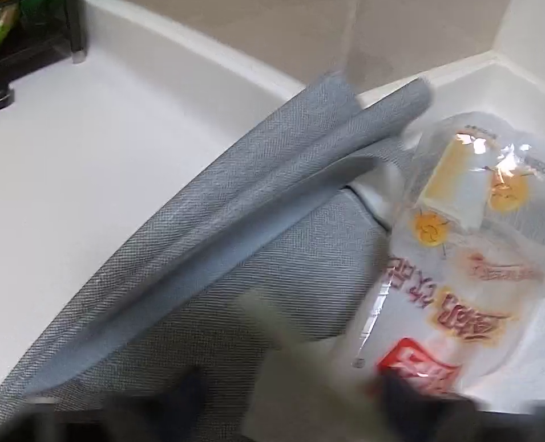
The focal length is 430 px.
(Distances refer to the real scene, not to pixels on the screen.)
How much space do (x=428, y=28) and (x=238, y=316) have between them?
199 millimetres

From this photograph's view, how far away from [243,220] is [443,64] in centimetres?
19.8

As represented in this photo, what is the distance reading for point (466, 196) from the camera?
0.198 m

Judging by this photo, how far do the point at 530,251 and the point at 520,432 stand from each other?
124 mm

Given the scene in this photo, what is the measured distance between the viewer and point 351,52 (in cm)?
19.5

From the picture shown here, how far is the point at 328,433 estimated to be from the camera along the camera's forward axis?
0.464 feet

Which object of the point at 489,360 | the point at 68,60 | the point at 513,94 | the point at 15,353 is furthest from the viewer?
the point at 68,60

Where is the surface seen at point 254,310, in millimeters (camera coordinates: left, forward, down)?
(8, 174, 37)

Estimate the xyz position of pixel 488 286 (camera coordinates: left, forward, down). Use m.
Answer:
(-0.094, 0.167, 0.027)

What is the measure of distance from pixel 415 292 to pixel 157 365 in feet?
0.359

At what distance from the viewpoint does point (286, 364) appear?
16.0 centimetres

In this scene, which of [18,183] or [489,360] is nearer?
[489,360]

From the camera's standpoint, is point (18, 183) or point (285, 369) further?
point (18, 183)

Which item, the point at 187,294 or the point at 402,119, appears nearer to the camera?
the point at 187,294

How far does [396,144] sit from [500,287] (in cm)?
9.2

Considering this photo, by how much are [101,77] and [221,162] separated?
0.227 meters

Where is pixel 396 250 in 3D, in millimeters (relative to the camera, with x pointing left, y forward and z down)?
(-56, 185, 13)

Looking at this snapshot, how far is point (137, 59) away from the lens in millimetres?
321

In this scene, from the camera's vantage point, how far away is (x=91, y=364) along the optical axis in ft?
0.497

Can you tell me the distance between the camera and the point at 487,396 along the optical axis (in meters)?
0.139

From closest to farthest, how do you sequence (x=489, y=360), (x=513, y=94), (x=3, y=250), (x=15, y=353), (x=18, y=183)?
1. (x=489, y=360)
2. (x=15, y=353)
3. (x=3, y=250)
4. (x=18, y=183)
5. (x=513, y=94)

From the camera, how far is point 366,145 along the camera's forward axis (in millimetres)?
204

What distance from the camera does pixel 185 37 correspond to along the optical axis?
10.67 inches
